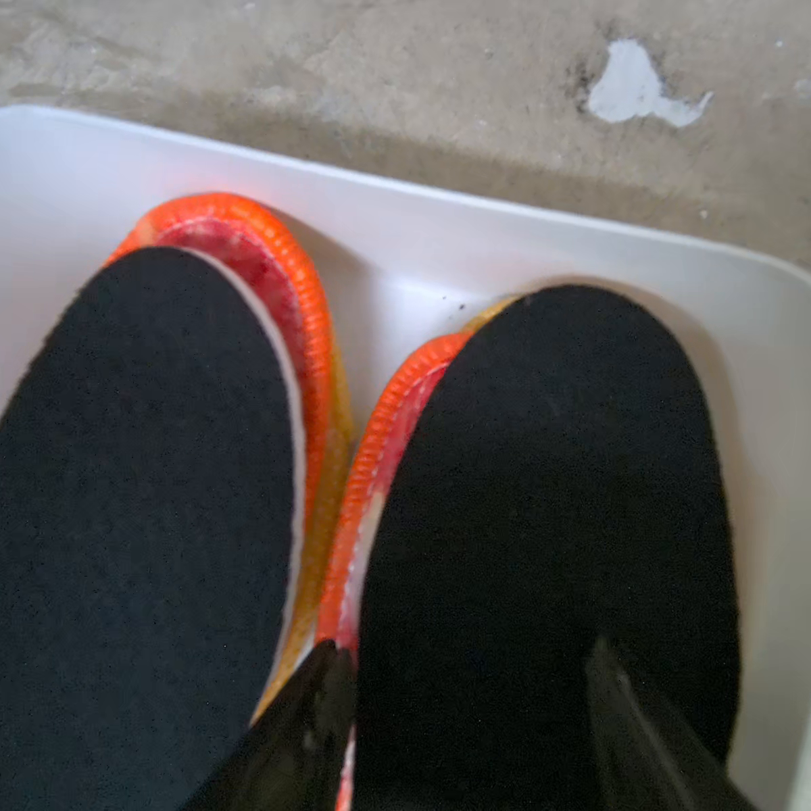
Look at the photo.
does the tool need to go right to center on the black insole near x=98, y=643
Return a boolean.
false
How far into the scene is the black insole near x=98, y=643, counting from the camera?
9.6 centimetres
